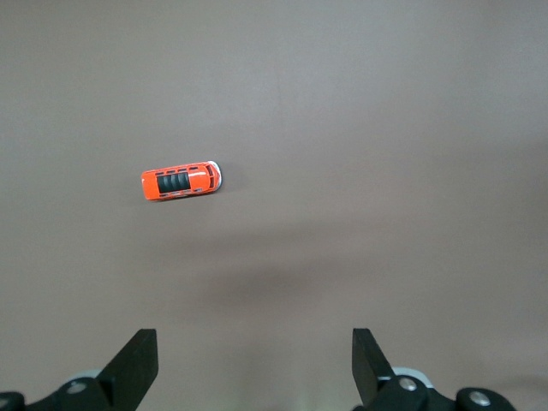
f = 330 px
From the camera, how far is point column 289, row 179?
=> 22.6 inches.
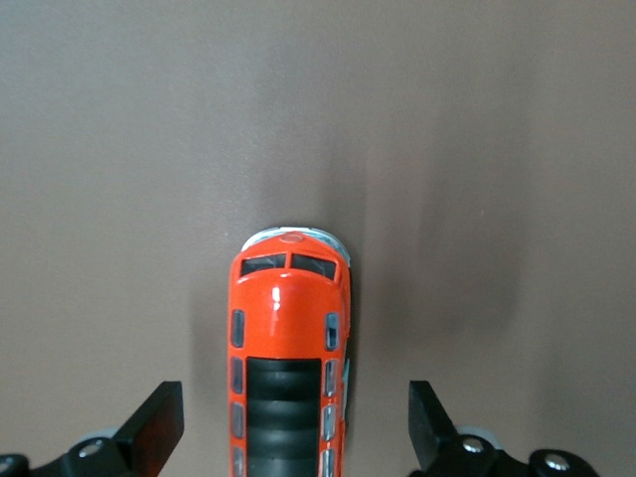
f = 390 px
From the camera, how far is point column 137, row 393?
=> 7.2 inches.
